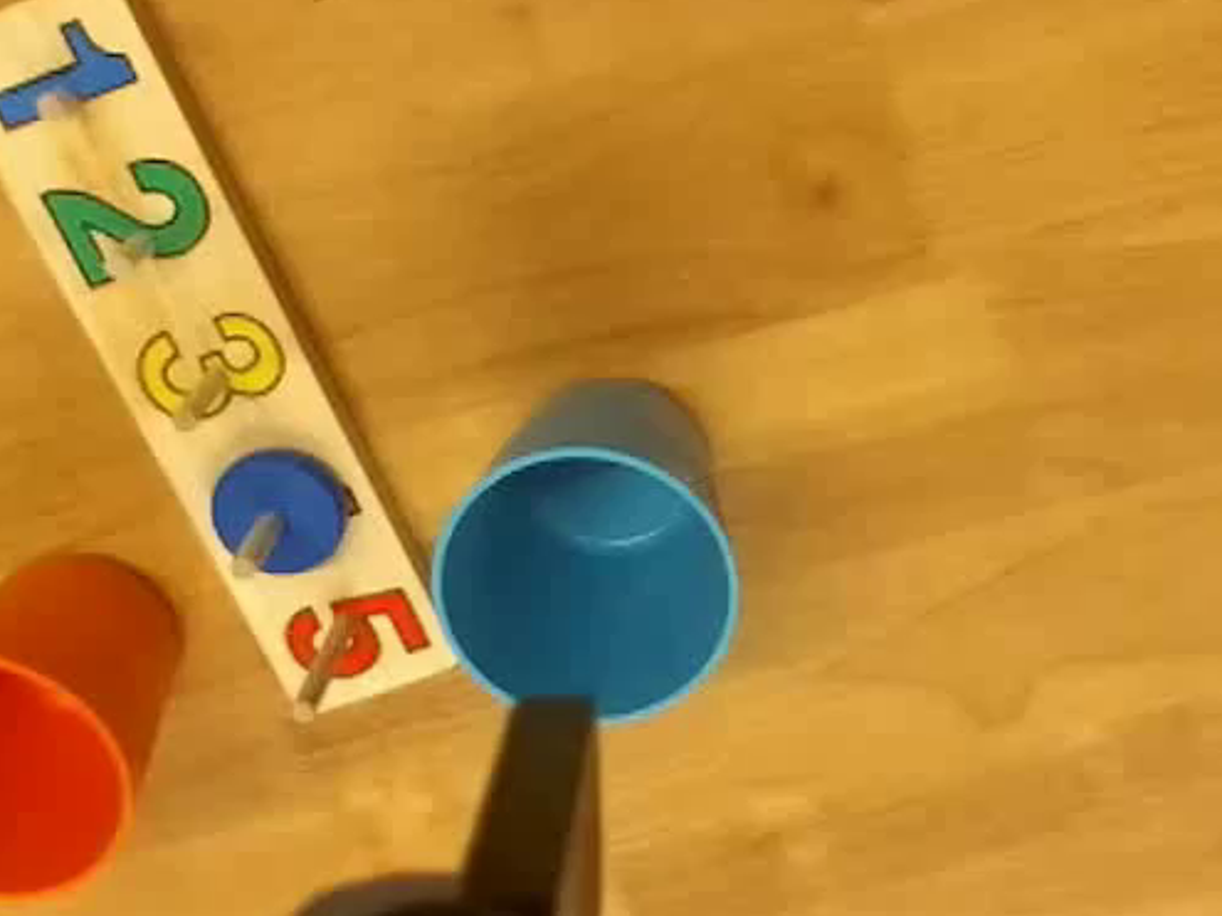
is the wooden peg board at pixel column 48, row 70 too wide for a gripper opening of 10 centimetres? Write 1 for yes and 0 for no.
0
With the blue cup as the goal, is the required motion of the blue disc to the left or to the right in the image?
Right.
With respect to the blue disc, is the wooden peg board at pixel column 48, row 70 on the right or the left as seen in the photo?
Left.
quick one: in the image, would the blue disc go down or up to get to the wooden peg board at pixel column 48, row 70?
Up.
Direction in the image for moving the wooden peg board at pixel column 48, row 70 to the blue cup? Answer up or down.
Down.
